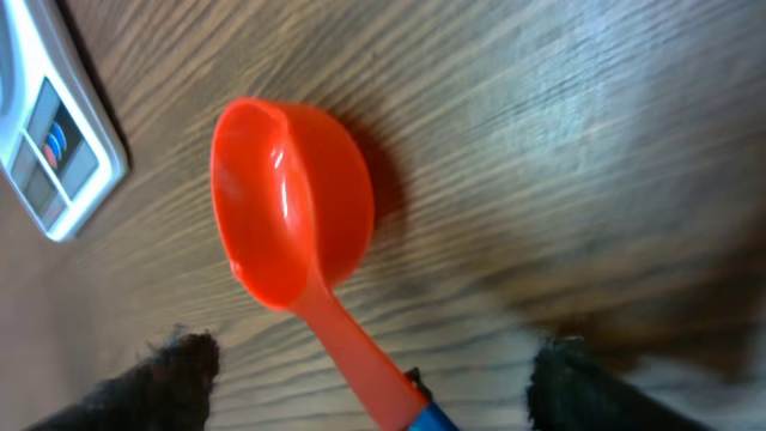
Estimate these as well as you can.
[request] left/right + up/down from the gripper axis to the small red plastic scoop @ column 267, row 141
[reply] Left: 3.7 centimeters and up: 4.0 centimeters.
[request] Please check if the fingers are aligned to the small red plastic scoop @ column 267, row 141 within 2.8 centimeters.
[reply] No.
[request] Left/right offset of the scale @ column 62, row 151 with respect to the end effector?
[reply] Left: 19.3 centimeters.
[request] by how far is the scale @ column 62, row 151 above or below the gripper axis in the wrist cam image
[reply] Up: 0.9 centimeters.
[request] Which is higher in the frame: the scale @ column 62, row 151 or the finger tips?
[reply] The scale @ column 62, row 151.
